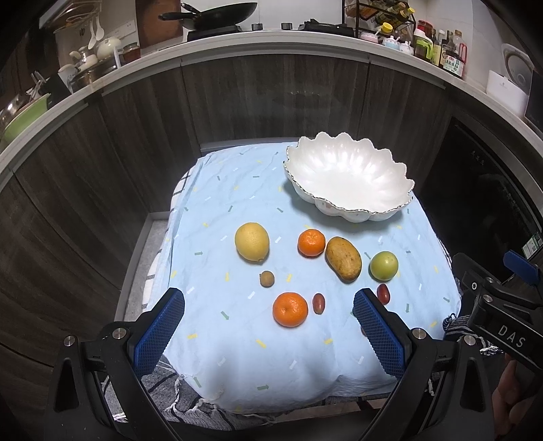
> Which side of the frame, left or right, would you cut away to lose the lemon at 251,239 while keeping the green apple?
Left
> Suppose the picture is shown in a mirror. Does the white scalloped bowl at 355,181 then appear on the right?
No
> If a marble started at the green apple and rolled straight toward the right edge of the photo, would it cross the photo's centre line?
No
